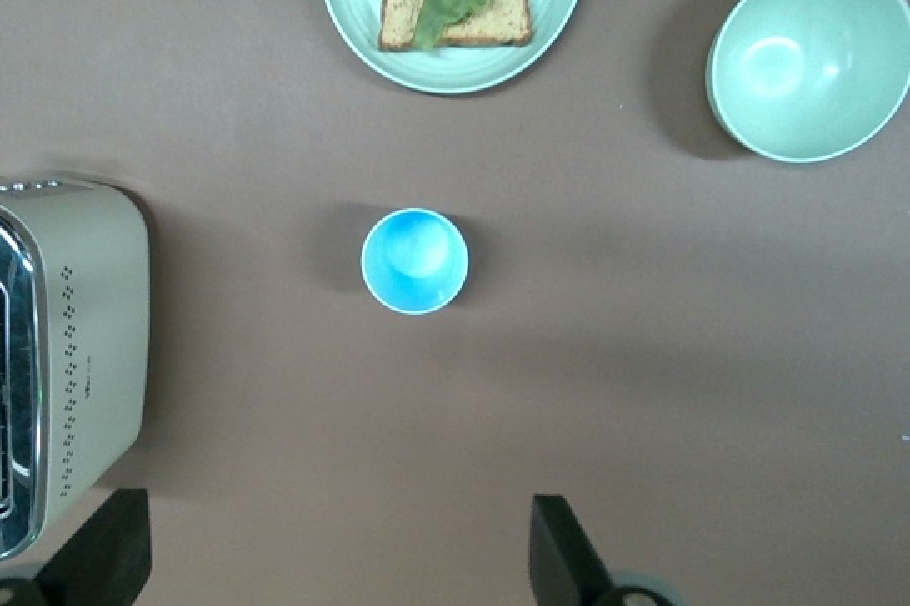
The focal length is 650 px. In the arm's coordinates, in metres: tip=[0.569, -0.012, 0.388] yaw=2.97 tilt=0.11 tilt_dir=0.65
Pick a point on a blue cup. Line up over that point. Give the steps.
Blue cup: at (415, 260)
Spot straight below the gripper: (403, 284)
Gap right in the image ~ 0.009 m
Gap up in the image ~ 0.017 m
Image right, in the arm's axes = (cos(yaw), sin(yaw)) = (cos(2.97), sin(2.97)) = (-0.985, 0.171)
Image up, in the arm's axes = (-sin(yaw), cos(yaw)) = (-0.171, -0.985)
Move = gap right * image right + gap up * image up = 0.009 * (-0.985, 0.171) + 0.017 * (-0.171, -0.985) = (-0.012, -0.015) m
Target = tip + move = (0.569, -0.012) + (-0.012, -0.015) = (0.557, -0.027) m
Length of the move = sqrt((-0.012)**2 + (-0.015)**2) = 0.019 m
Lined up already (within 0.02 m)? 0.019 < 0.02, so yes
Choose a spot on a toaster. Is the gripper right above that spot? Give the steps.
Toaster: at (59, 362)
Spot straight below the gripper: (403, 284)
Gap right in the image ~ -0.222 m
Gap up in the image ~ -0.028 m
Image right, in the arm's axes = (cos(yaw), sin(yaw)) = (cos(2.97), sin(2.97)) = (-0.985, 0.171)
Image up, in the arm's axes = (-sin(yaw), cos(yaw)) = (-0.171, -0.985)
Move = gap right * image right + gap up * image up = -0.222 * (-0.985, 0.171) + (-0.028) * (-0.171, -0.985) = (0.223, -0.010) m
Target = tip + move = (0.569, -0.012) + (0.223, -0.010) = (0.792, -0.022) m
Length of the move = sqrt(0.223**2 + (-0.010)**2) = 0.223 m
Lined up (within 0.02 m)? 0.223 >= 0.02, so no
